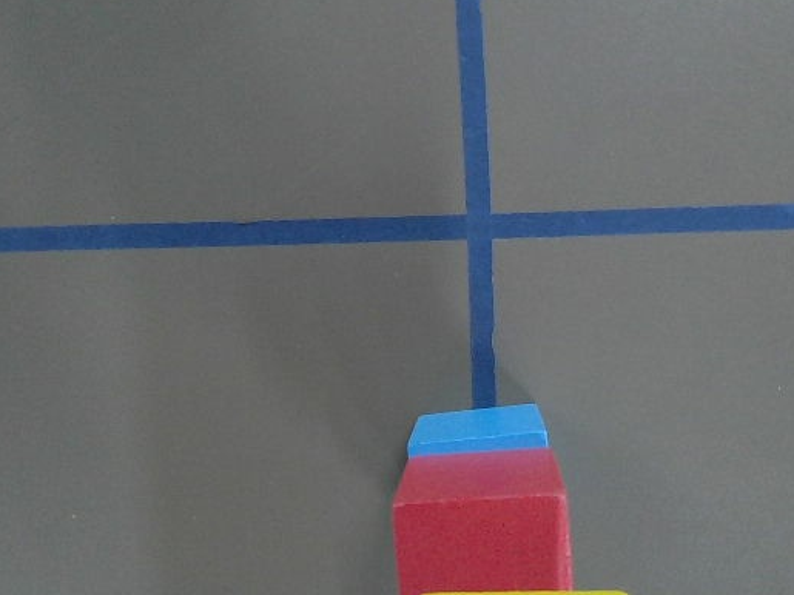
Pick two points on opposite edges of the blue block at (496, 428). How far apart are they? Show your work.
Real size ≈ 4.8 cm
Opposite edges: (410, 436), (544, 425)
Size in pixels = √((544 - 410)² + (436 - 425)²) = 134 px
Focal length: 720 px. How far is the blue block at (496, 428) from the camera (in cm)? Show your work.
Depth = focal length × real size / size in pixels = 720 × 4.8 / 134 = 25.8 cm
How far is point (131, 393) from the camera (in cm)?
29.3
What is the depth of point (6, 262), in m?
0.29
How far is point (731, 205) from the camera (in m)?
0.28
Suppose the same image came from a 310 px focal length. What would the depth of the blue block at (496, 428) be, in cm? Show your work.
Depth = focal length × real size / size in pixels = 310 × 4.8 / 134 = 11.1 cm
